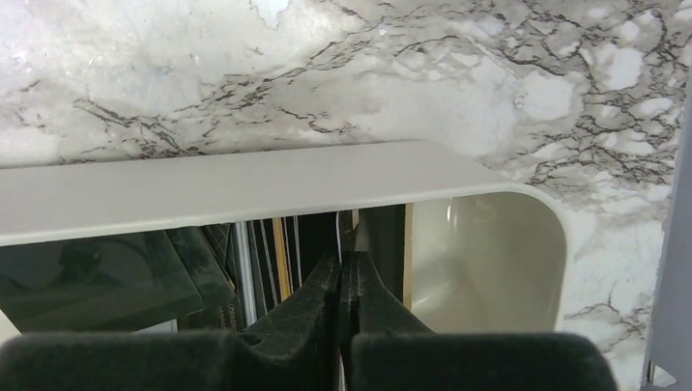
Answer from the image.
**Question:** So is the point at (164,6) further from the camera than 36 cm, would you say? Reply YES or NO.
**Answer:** NO

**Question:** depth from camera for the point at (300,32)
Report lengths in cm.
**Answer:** approx. 18 cm

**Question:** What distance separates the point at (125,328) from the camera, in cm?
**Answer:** approx. 18 cm

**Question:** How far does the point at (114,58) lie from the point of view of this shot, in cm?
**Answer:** approx. 17 cm

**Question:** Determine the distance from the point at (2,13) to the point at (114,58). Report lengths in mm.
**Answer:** approx. 37 mm

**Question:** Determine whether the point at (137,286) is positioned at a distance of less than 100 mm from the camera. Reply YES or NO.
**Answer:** NO

